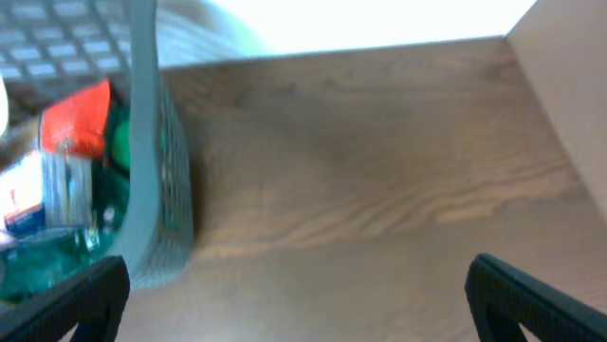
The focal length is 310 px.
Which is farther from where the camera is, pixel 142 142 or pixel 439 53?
pixel 439 53

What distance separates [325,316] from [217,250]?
17.6 centimetres

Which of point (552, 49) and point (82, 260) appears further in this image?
point (552, 49)

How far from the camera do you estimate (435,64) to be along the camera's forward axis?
0.590m

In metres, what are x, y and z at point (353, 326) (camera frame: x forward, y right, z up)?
(0.412, 0.071, -0.210)

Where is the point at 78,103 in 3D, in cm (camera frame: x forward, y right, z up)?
(35.9, -26.2, 7.8)

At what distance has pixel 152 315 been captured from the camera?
1.329 ft

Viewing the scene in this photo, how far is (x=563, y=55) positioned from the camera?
52.1 centimetres

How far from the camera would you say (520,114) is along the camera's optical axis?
554mm

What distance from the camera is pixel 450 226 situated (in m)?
0.470

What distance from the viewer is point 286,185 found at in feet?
1.586

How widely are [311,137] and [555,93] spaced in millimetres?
444

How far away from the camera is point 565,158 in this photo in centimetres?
52.4

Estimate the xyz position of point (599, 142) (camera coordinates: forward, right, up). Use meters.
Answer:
(0.483, 0.474, 0.042)

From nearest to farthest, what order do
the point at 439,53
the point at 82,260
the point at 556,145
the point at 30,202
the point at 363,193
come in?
the point at 30,202, the point at 82,260, the point at 363,193, the point at 556,145, the point at 439,53

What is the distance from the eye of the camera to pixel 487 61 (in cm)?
59.9

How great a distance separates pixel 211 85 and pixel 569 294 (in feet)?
2.127

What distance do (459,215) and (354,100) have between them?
25.7 cm

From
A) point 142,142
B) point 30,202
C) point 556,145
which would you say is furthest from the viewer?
point 556,145

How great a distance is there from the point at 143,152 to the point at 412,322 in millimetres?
396

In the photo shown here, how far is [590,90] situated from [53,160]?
0.737 meters

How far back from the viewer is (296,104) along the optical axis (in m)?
0.542

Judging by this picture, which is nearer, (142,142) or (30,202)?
(142,142)
